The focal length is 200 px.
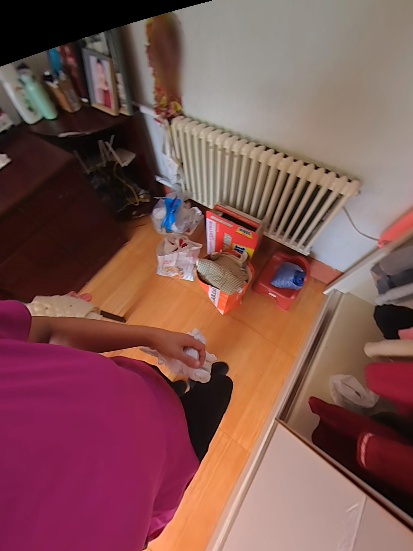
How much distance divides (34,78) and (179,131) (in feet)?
2.378

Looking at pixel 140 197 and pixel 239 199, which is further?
pixel 140 197

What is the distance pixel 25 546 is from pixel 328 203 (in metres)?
1.172

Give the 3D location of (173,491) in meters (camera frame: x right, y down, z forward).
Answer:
(-0.061, 0.404, 0.378)

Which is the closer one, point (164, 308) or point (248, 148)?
point (248, 148)

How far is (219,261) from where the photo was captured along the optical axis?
135.6cm

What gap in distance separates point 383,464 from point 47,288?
5.265 feet

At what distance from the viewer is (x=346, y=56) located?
0.934 meters

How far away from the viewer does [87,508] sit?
169 mm

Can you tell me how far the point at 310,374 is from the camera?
3.903ft

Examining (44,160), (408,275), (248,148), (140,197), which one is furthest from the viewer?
(140,197)

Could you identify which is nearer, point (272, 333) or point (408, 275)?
point (408, 275)

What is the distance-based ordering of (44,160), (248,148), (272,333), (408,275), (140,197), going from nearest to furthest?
(408,275) < (248,148) < (44,160) < (272,333) < (140,197)

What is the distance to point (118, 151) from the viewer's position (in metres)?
1.324

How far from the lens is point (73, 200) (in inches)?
44.63

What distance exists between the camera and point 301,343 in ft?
4.431

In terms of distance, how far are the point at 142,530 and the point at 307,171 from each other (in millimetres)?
1108

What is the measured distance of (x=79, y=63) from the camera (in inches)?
38.96

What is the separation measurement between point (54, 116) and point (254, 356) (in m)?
1.832

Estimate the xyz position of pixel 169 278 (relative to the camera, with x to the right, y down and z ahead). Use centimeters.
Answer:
(-28.3, 2.3, 156.8)

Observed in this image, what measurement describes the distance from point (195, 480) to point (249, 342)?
2.533 ft

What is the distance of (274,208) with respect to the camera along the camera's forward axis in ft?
3.758

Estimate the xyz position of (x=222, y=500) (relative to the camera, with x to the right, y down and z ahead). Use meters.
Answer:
(0.080, 1.155, 1.039)
